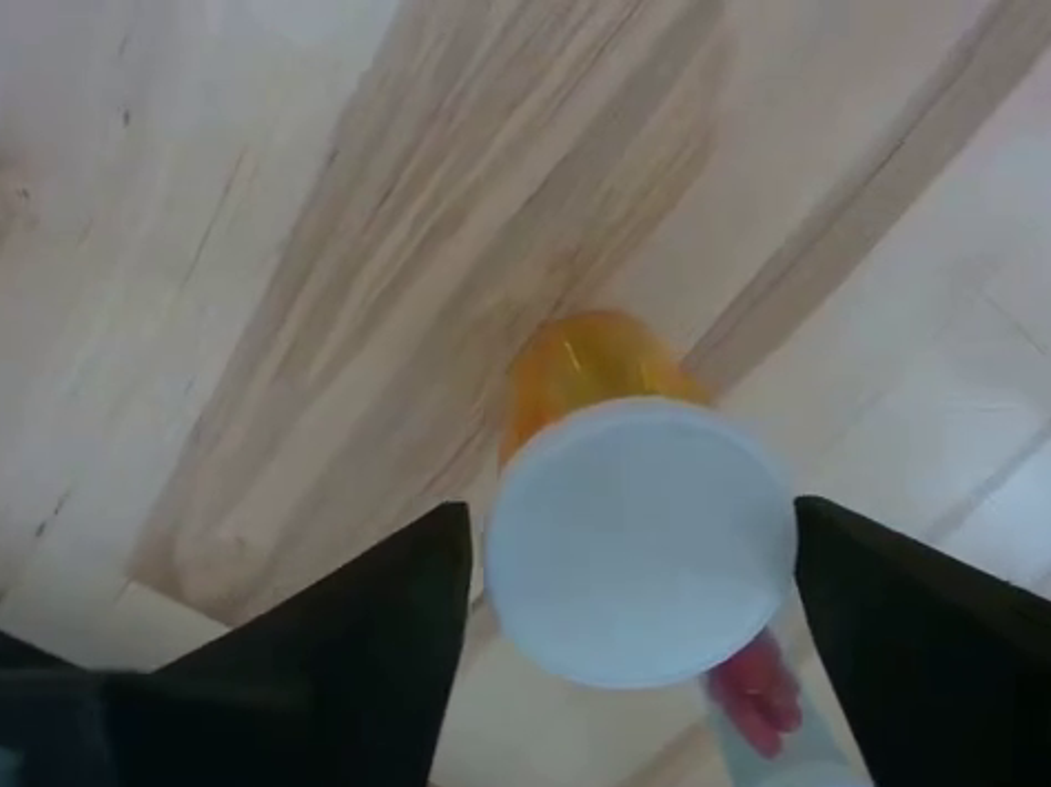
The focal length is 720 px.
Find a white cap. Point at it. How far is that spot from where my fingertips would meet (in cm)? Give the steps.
Where the fingertips would meet: pixel (627, 531), depth ≈ 11.0 cm
White cap: pixel (639, 535), depth ≈ 10.7 cm
Forward = object depth − fingertip depth = 10.7 − 11.0 = -0.3 cm
Right of the fingertips ≈ 0.2 cm
Down from the fingertips ≈ 0.0 cm
Total distance = √(forward² + right² + down²) = √((-0.3)² + 0.2² + 0.0²) = 0.4 cm
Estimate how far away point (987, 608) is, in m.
0.068
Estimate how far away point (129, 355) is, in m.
0.152
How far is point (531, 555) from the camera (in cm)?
10.7
